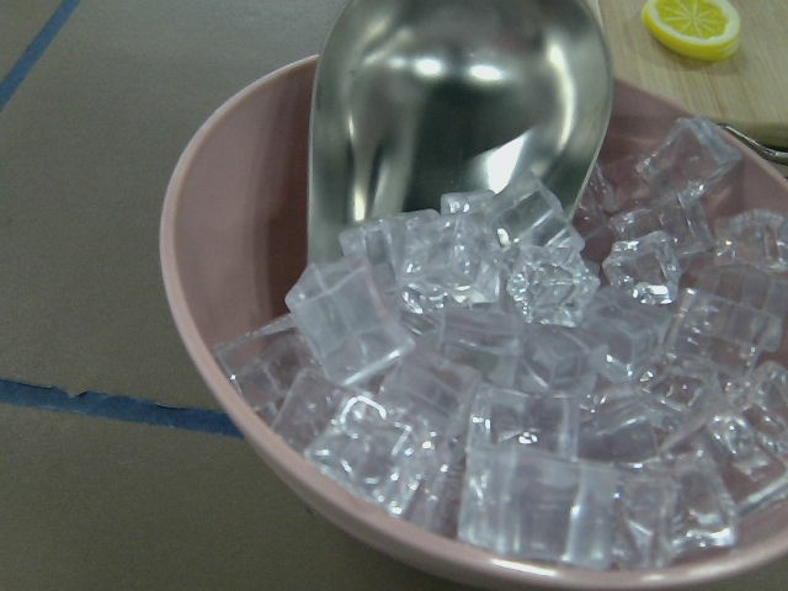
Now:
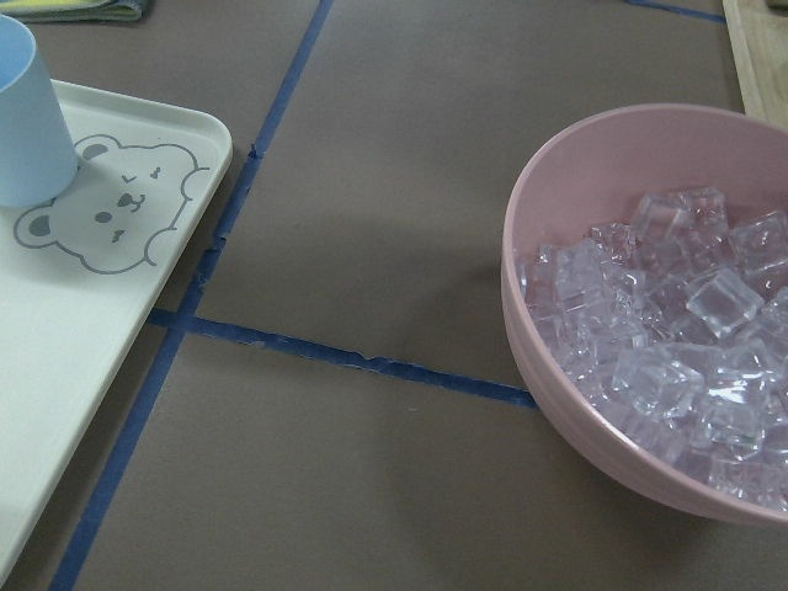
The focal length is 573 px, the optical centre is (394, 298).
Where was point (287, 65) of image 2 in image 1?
[36, 30]
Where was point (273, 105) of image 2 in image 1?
[8, 76]
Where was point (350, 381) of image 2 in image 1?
[40, 428]
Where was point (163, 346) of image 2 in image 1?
out of view
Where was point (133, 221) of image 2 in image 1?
out of view
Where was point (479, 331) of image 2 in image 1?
hidden
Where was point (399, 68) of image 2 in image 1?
[181, 29]
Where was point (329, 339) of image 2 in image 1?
[21, 372]
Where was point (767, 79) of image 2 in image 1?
[617, 30]
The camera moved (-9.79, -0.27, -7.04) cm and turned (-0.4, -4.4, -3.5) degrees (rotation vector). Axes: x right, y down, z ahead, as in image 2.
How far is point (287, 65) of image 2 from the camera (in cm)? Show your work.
Same point in image 1: (36, 30)
Lens distortion: small
With the camera's turn undone = (36, 30) rotated by (0.4, 4.4, 3.5) degrees = (110, 17)
Disparity in x = 110 − 287 = -177 px
Pixels from centre = 110 − 394 = -284 px
Depth = (focal length × move right − pixels from centre × move ahead) ÷ disparity = (573 × (-9.79) − (-284) × (-7.04)) ÷ (-177) = (-5609.67 − 1999.36) ÷ (-177) = -7609.03 ÷ (-177) = 43.0 cm
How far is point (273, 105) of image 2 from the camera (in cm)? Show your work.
Same point in image 1: (8, 76)
Lens distortion: small
With the camera's turn undone = (8, 76) rotated by (0.4, 4.4, 3.5) degrees = (81, 61)
Disparity in x = 81 − 273 = -192 px
Pixels from centre = 81 − 394 = -313 px
Depth = (focal length × move right − pixels from centre × move ahead) ÷ disparity = (573 × (-9.79) − (-313) × (-7.04)) ÷ (-192) = (-5609.67 − 2203.52) ÷ (-192) = -7813.19 ÷ (-192) = 40.7 cm
